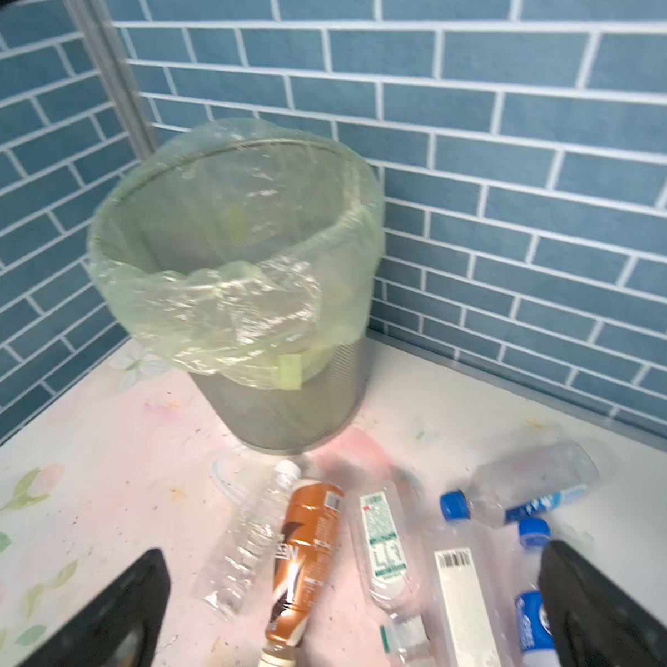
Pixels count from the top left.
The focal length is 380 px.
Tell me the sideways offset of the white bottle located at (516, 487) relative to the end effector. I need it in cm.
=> 17.7 to the right
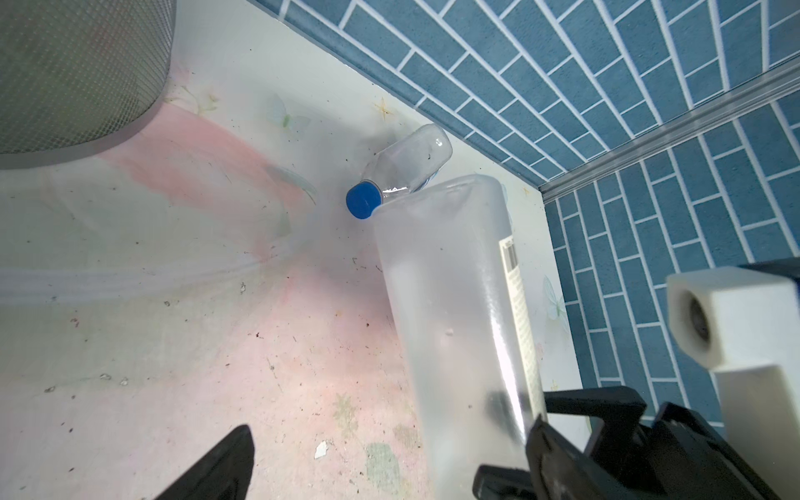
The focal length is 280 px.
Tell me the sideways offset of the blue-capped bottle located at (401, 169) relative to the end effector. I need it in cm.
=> 1.6 to the right
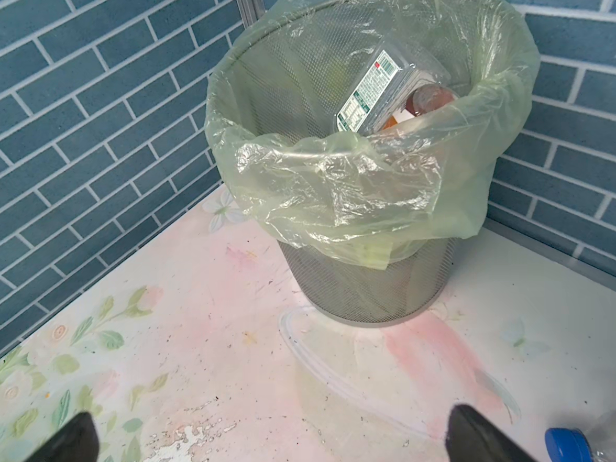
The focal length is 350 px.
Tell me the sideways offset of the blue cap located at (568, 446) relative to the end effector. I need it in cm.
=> 25.5 to the right
